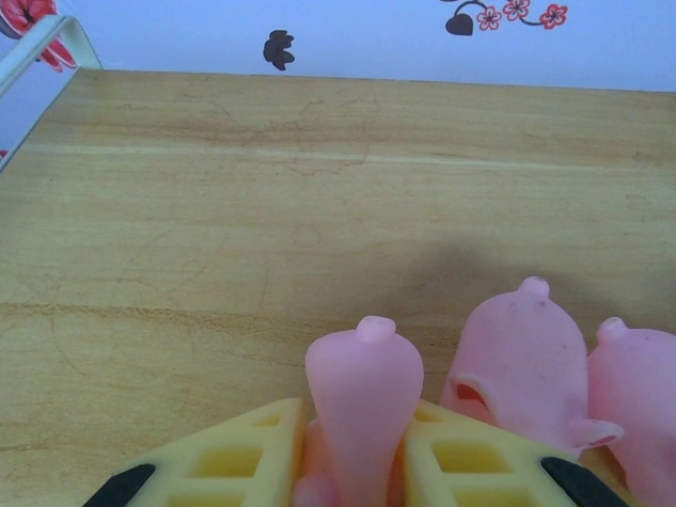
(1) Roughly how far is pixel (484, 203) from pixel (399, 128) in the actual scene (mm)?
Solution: 49 millimetres
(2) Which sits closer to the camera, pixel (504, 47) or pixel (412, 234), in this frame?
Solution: Pixel (412, 234)
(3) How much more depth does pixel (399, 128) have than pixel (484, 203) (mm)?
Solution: 23 millimetres
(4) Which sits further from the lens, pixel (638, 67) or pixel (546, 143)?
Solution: Pixel (638, 67)
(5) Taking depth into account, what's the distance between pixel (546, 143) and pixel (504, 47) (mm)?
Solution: 269 millimetres
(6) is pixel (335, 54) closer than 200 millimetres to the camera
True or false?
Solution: False
